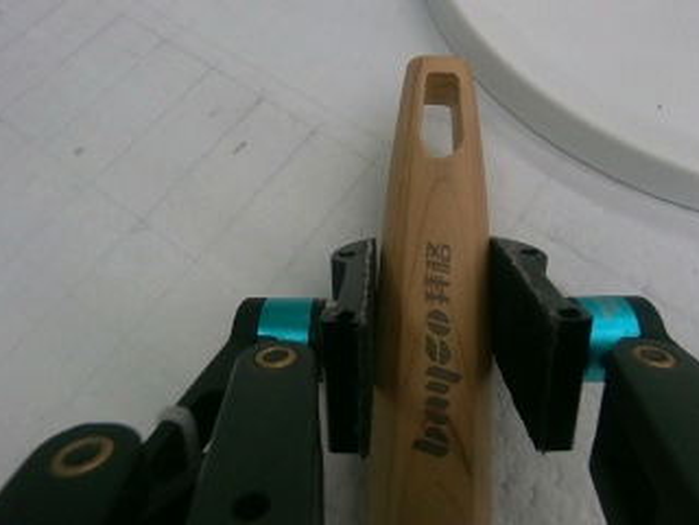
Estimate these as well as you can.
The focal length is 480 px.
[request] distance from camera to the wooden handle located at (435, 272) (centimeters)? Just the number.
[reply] 8.3
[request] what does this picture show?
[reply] a black gripper is closed around a wooden handle above a white surface.
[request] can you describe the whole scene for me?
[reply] two black jaws with shiny blue-green parts are on either side of a light wooden handle with dark lettering and a hole near its end. the surface below is whitish with faint lines on it, and part of a round white object shows at the top right.
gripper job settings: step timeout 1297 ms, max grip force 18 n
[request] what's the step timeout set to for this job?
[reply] the step timeout is set to 1297 ms.
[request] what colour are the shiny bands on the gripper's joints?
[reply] bright teal blue
